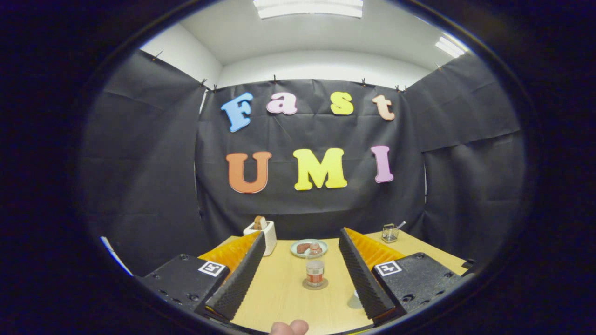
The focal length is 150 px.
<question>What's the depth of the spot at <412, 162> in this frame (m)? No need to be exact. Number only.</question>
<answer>1.05</answer>
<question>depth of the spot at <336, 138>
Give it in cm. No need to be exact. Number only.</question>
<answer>108</answer>
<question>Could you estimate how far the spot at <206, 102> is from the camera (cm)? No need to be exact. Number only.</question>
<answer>104</answer>
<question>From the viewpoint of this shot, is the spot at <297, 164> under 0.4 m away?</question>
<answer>no</answer>
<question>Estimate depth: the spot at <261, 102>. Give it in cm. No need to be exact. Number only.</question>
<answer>111</answer>
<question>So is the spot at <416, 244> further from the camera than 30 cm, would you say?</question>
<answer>yes</answer>
